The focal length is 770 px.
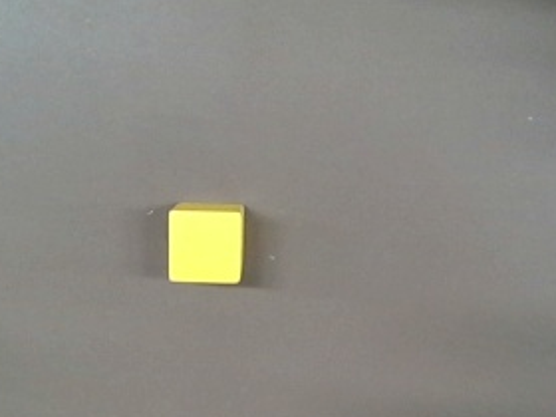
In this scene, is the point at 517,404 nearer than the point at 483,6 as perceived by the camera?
No

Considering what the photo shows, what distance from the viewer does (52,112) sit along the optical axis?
1.839 ft

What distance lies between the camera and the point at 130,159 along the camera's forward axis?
564 millimetres

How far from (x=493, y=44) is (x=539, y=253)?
155 millimetres

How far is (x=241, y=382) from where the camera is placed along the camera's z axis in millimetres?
585

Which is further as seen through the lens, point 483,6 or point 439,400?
point 439,400

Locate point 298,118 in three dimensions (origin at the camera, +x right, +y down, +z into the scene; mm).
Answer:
(15, -64, 559)

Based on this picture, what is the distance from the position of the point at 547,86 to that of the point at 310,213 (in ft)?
0.624

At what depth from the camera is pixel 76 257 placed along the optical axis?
574 mm

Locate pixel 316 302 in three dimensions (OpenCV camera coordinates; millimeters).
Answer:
(29, 71, 576)

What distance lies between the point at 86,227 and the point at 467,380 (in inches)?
12.23

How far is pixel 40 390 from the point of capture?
0.587 meters

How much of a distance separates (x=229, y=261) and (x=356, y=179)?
0.114 m

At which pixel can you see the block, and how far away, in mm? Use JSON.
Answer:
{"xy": [207, 241], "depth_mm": 524}

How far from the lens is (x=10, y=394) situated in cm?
58.8

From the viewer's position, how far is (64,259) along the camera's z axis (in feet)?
1.884

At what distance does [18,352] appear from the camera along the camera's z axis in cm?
58.4
